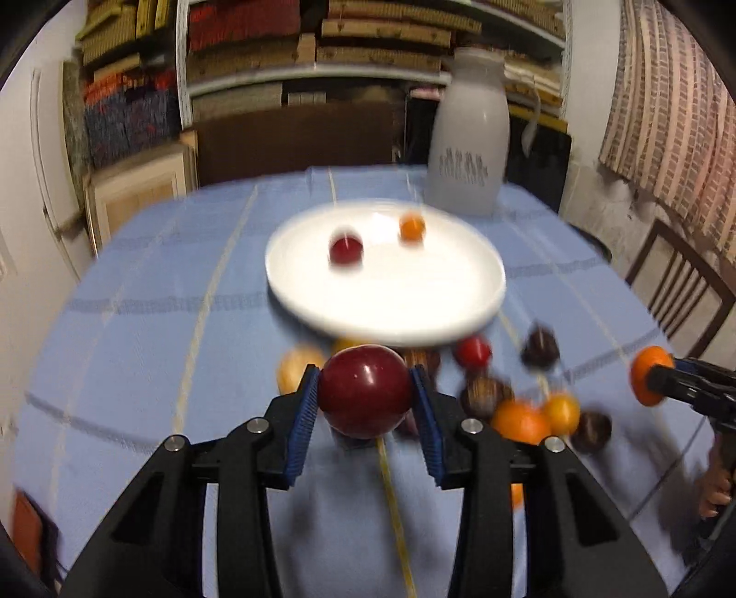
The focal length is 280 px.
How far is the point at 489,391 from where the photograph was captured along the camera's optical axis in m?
0.19

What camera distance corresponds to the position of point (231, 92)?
81.8 cm

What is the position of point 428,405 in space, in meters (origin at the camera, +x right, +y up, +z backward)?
(0.022, -0.035, -0.091)

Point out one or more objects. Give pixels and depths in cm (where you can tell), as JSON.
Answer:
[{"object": "tall frosted white jug", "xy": [467, 138], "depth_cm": 36.4}, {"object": "dark red plum", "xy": [366, 391], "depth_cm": 9.9}, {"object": "white plate", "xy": [414, 313], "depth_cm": 26.5}, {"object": "wooden chair", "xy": [681, 285]}]

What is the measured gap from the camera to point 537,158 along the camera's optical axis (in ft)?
3.72

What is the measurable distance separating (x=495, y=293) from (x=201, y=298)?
0.31 m

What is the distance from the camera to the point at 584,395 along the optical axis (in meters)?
0.20

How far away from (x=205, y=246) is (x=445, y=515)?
42.2 centimetres

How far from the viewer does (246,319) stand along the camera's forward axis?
0.857 feet

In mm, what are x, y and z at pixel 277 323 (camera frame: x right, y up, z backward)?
(-82, -19, -259)

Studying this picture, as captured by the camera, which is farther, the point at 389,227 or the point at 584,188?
the point at 584,188

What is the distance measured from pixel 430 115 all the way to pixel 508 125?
2.453 ft

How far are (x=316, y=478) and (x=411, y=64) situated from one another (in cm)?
133.6

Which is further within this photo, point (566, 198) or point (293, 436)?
point (566, 198)

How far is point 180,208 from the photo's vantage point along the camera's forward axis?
47.1cm

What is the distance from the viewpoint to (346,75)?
0.91 metres

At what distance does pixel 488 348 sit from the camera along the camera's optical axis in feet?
0.71

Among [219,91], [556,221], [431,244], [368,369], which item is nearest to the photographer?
[368,369]
